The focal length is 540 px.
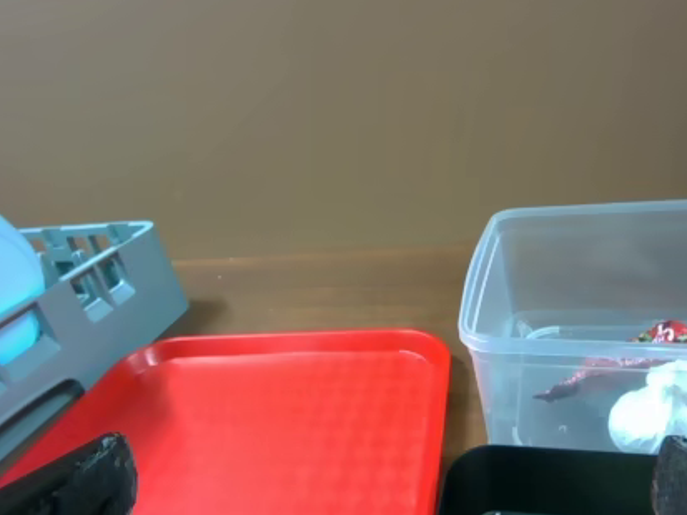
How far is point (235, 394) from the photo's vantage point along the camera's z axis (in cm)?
44.1

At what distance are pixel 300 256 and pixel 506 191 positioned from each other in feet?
0.862

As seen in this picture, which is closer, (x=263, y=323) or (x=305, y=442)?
(x=305, y=442)

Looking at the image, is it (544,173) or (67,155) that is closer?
(544,173)

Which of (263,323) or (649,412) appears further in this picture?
(263,323)

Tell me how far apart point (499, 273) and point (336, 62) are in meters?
0.318

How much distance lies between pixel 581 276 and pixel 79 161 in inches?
25.14

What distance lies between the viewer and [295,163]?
645 millimetres

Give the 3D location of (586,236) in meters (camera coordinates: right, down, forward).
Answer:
(0.183, -0.016, 0.391)

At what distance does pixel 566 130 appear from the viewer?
53.8cm

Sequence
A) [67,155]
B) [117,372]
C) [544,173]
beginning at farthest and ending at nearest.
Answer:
1. [67,155]
2. [544,173]
3. [117,372]

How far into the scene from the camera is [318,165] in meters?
0.638

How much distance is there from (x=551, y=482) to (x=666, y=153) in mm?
395

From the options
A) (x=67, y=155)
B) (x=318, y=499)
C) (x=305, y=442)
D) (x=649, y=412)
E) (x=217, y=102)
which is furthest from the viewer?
(x=67, y=155)

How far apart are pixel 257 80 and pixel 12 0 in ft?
0.997

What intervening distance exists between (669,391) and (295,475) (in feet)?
0.749

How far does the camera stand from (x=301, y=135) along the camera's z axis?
2.054 feet

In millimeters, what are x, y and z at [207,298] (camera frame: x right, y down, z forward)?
(-152, 46, 625)

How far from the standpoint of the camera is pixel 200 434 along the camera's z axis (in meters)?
0.406

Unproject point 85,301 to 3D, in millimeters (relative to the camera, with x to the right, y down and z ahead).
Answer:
(-228, 39, 502)

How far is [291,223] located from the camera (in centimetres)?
68.3

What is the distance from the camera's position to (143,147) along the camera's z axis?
0.696 metres

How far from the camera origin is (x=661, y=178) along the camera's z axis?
530 mm
